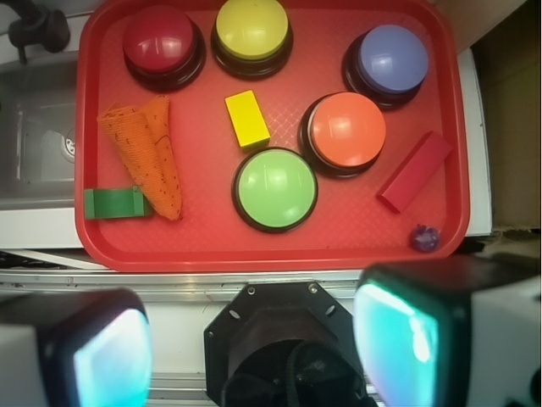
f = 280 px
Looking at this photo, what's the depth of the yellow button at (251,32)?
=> 25.8 cm
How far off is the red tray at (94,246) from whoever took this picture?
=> 27.8 cm
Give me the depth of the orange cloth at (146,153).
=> 24.0 cm
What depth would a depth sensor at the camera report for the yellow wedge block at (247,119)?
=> 27.5 cm
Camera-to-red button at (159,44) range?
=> 26.0 cm
